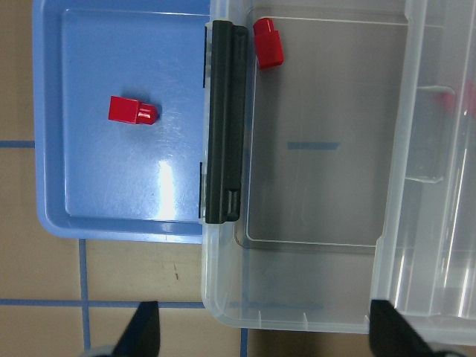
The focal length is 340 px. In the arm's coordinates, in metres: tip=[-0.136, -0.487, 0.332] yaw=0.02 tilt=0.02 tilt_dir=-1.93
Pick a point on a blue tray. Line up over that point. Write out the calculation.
Blue tray: pixel (114, 180)
Going straight down, the gripper lands at: (250, 191)
Gap right in the image ≈ -0.192 m
Gap up in the image ≈ 0.018 m
Image right, in the arm's axes = (cos(yaw), sin(yaw)) = (cos(0.02), sin(0.02)) = (1.000, 0.020)
Image up, in the arm's axes = (-sin(yaw), cos(yaw)) = (-0.020, 1.000)
Move = gap right × image right + gap up × image up = -0.192 × (1.000, 0.020) + 0.018 × (-0.020, 1.000) = (-0.192, 0.014) m
Goal = tip + move = (-0.136, -0.487) + (-0.192, 0.014) = (-0.328, -0.473) m
Distance to move = √((-0.192)² + 0.014²) = 0.193 m
Lined up to begin with (within 0.02 m)? 0.193 ≥ 0.02, so no
